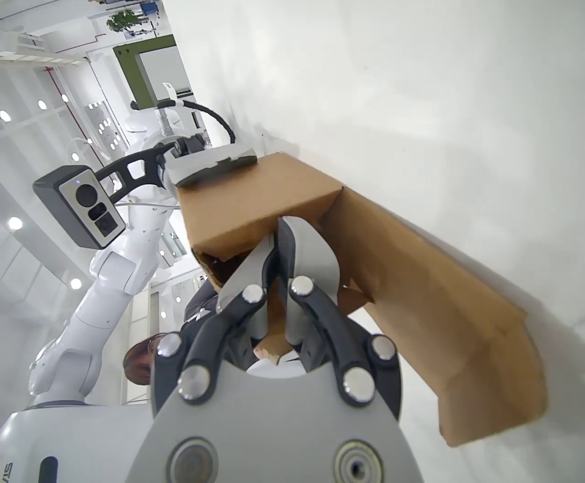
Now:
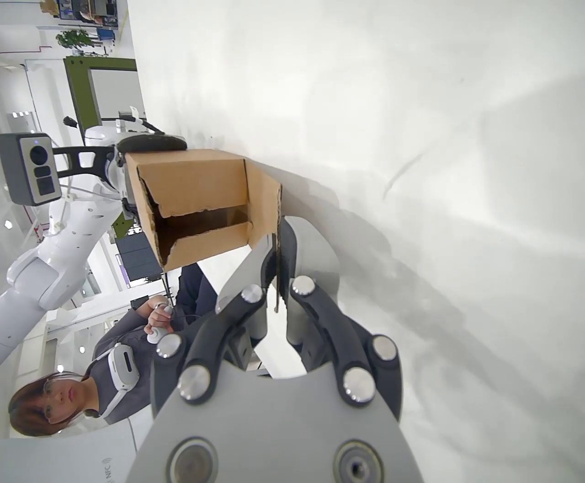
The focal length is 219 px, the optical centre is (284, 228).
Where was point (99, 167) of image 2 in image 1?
[152, 174]
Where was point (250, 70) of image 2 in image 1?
[306, 42]
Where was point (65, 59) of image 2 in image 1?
[114, 50]
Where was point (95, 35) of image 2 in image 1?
[140, 12]
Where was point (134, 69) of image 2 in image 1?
[177, 44]
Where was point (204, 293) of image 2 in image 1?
hidden
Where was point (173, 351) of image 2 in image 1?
on the gripper
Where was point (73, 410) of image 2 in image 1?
hidden
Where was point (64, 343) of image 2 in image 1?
[164, 295]
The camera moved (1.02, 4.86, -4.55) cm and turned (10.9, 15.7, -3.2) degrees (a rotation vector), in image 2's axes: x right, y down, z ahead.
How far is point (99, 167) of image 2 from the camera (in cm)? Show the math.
Match in image 1: (152, 174)
Lens distortion: too large to triangulate
Estimated depth ≈ 26.8 cm
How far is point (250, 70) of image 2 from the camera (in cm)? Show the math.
Match in image 1: (306, 42)
Lens distortion: too large to triangulate
Estimated depth ≈ 14.8 cm
